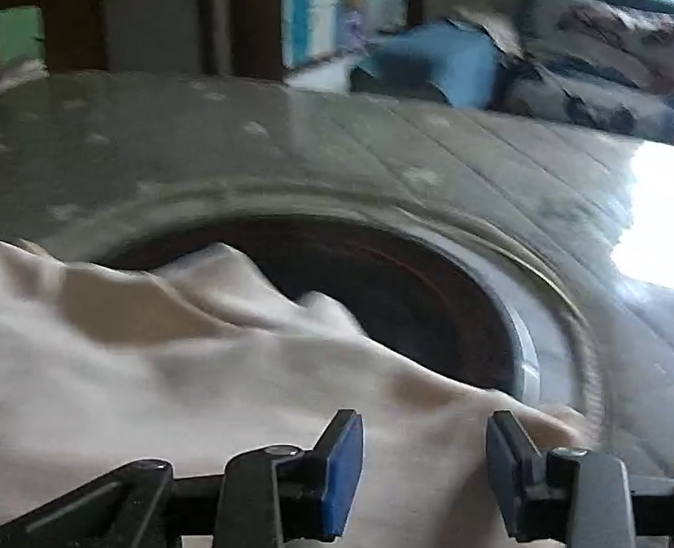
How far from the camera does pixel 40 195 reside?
0.41 meters

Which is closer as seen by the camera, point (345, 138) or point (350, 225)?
point (350, 225)

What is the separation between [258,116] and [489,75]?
3.793ft

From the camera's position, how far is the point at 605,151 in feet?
1.44

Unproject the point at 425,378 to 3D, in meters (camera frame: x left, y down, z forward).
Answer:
(-0.030, 0.035, 0.202)

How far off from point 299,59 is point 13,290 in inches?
125.63

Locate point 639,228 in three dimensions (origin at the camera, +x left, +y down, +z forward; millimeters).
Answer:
(-181, -28, 334)

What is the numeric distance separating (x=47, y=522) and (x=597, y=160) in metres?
0.44

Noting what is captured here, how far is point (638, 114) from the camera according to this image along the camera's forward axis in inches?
54.64

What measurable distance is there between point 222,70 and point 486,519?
2.61 m

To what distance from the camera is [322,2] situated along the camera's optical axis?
3232 millimetres

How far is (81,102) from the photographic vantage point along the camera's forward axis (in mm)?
602

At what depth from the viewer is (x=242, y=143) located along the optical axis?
46.0cm

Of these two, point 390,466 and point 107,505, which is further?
point 390,466

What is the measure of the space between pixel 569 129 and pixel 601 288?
0.25 meters

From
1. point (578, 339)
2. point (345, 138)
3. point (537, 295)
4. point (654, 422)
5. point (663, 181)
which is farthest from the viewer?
point (345, 138)

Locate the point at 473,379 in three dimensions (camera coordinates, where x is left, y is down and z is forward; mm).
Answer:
(-54, 43, 237)

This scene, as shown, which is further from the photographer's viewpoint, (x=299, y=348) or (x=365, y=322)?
(x=365, y=322)

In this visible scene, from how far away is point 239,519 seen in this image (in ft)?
0.27

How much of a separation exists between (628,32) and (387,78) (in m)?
0.77

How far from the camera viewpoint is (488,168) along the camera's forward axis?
40.6cm

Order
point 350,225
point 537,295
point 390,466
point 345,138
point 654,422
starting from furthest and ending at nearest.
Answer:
point 345,138 → point 350,225 → point 537,295 → point 654,422 → point 390,466

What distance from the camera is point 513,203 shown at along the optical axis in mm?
363
